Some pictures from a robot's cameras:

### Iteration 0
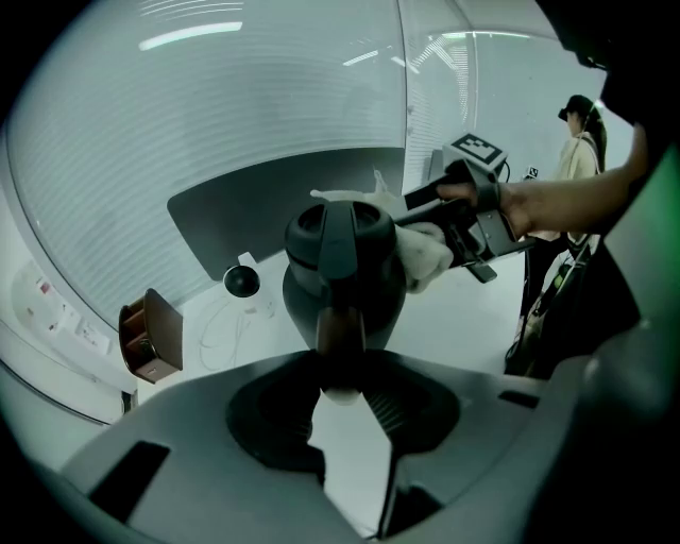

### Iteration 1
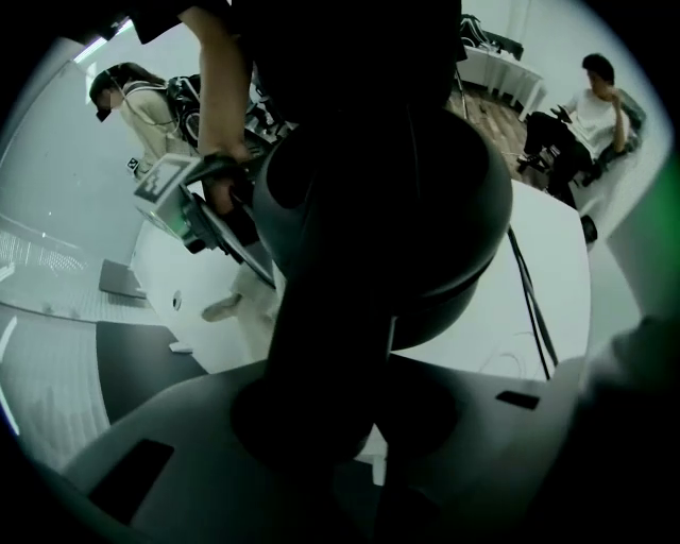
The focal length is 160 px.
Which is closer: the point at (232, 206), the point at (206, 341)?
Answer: the point at (232, 206)
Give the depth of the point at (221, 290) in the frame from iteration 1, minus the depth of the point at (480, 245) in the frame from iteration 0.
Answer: 198 millimeters
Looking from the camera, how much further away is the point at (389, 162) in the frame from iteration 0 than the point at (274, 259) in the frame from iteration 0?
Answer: 83 millimeters
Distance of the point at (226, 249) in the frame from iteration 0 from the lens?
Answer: 357 millimeters
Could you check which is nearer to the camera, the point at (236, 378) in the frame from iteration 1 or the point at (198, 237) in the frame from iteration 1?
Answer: the point at (236, 378) in the frame from iteration 1
